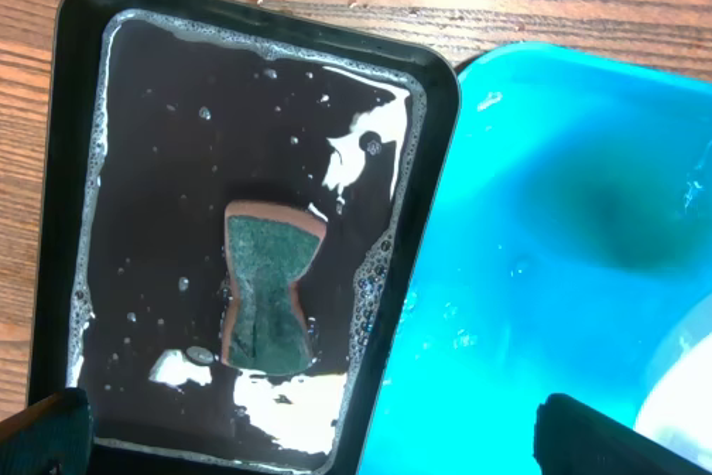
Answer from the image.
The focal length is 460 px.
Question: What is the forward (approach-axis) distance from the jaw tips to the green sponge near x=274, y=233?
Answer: Something like 14.6 cm.

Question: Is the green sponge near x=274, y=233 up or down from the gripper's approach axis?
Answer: The gripper should go down.

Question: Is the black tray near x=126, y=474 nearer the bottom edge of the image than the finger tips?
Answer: Yes.

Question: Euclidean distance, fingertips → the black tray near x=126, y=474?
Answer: 23.8 cm from the fingertips.

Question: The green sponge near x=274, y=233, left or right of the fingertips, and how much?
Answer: 2.0 cm to the left or so.

